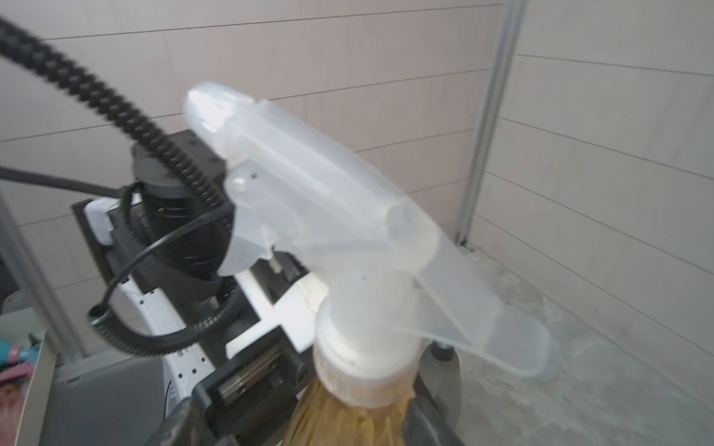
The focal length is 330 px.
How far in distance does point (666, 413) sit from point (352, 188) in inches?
32.41

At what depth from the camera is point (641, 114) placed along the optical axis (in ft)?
2.13

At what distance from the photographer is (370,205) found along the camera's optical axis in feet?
0.23

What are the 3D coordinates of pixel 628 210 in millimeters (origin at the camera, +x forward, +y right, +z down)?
(698, 482, -22)

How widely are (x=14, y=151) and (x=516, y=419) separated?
2.975 feet

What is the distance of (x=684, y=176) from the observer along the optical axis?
622 millimetres

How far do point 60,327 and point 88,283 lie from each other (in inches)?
3.79

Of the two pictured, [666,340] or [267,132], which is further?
[666,340]

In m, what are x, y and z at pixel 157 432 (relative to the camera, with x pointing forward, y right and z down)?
(0.072, -0.047, 0.046)

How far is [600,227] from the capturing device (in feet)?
2.45

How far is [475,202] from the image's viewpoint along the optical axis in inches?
39.29

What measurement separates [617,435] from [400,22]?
76.0 cm

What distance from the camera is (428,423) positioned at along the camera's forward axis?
8.4cm

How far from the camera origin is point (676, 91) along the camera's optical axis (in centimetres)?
60.6

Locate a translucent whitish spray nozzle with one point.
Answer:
(335, 215)

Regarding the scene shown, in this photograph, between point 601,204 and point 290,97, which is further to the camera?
point 601,204

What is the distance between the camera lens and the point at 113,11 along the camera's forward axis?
43.3 centimetres

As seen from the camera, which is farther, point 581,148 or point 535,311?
point 535,311
